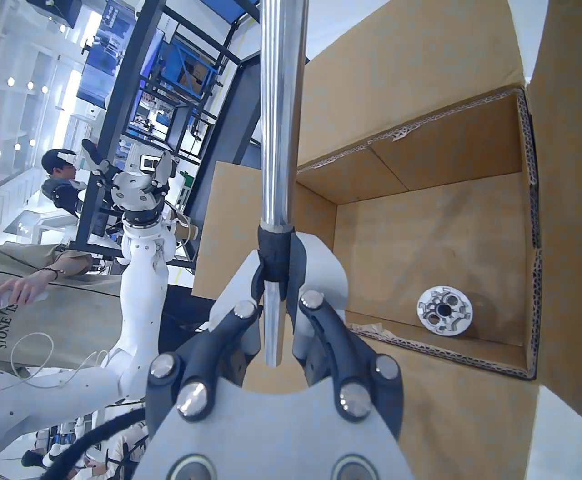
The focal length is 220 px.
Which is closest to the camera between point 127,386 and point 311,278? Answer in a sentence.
Point 311,278 is closer.
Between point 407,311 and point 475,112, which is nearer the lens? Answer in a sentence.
Point 475,112 is closer to the camera.
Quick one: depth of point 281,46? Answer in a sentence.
The depth is 7.1 centimetres.
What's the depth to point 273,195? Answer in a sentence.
Point 273,195 sits about 10.4 centimetres away.
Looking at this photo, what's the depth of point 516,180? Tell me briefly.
Approximately 26.5 centimetres.
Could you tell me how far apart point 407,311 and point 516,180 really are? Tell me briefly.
~23.3 centimetres
